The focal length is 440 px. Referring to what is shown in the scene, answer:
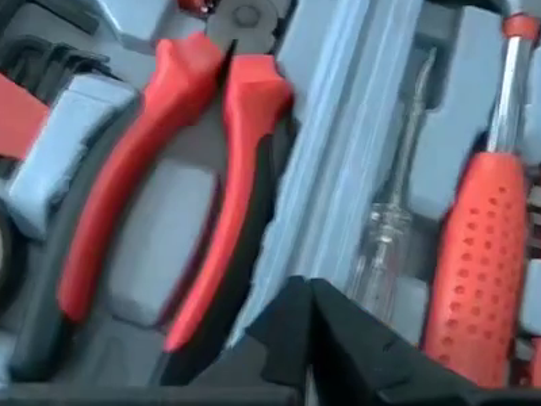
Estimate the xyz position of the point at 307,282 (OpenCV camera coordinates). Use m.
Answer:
(0.009, 0.019, 0.103)

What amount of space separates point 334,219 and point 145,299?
0.181ft

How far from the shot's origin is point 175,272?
4.69 inches

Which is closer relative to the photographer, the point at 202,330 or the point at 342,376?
the point at 342,376

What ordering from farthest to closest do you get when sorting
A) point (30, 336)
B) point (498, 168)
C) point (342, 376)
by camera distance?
1. point (498, 168)
2. point (30, 336)
3. point (342, 376)

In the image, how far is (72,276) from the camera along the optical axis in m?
0.11

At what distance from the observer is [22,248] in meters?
0.12

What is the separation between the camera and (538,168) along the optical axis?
141mm

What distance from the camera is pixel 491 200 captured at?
128 mm

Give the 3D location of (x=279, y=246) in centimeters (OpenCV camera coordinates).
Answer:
(0.2, 1.2, 11.4)

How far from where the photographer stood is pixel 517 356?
0.383 ft

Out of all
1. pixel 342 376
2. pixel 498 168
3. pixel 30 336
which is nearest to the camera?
pixel 342 376

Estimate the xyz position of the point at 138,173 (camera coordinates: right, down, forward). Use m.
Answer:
(-0.038, -0.008, 0.126)

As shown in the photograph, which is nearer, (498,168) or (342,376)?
(342,376)

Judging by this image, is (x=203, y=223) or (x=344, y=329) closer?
(x=344, y=329)

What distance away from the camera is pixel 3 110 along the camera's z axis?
13.2 cm

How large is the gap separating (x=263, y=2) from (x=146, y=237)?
8.5 centimetres

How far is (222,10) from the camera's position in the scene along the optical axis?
14.4 cm

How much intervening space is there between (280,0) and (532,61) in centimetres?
8.7

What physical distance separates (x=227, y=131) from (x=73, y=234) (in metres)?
0.05

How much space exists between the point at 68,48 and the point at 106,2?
1.9 centimetres

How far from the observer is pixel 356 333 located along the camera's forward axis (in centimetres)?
7.4
